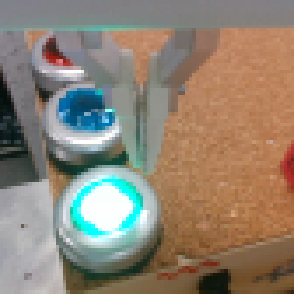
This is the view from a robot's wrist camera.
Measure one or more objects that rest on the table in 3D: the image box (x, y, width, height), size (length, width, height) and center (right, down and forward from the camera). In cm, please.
1. silver round push light: [52, 164, 109, 109], [6.5, 6.5, 4.2], [-2.6, 5.1, 24.6] cm

